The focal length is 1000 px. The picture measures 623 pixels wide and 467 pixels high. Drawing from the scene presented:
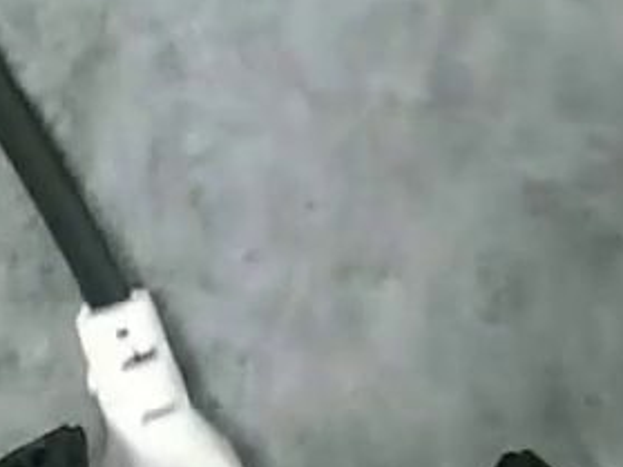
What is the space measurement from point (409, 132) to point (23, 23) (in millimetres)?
46

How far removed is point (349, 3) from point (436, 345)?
0.149ft

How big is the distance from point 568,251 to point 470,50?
0.097 ft

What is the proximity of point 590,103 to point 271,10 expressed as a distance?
0.131 ft

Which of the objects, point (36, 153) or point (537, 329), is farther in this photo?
point (537, 329)

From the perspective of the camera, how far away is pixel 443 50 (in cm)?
12.0

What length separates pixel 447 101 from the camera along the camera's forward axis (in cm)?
12.2

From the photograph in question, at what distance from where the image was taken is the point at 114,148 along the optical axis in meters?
0.116

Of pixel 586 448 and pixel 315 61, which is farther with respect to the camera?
pixel 586 448

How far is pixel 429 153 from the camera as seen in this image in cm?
12.4

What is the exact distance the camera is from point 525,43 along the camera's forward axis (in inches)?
4.79

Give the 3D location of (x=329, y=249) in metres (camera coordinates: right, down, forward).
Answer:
(0.002, 0.002, 0.126)

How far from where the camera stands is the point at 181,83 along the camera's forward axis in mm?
115

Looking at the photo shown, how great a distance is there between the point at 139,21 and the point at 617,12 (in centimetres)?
5.4

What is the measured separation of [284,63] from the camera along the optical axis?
117mm

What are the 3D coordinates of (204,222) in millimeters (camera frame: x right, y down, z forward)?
(-13, -1, 121)

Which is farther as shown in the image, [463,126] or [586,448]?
[586,448]

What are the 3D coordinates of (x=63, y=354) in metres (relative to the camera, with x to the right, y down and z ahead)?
(-0.031, 0.015, 0.124)

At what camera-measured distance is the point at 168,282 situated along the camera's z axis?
4.86 inches

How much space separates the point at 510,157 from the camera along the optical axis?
12.6 centimetres
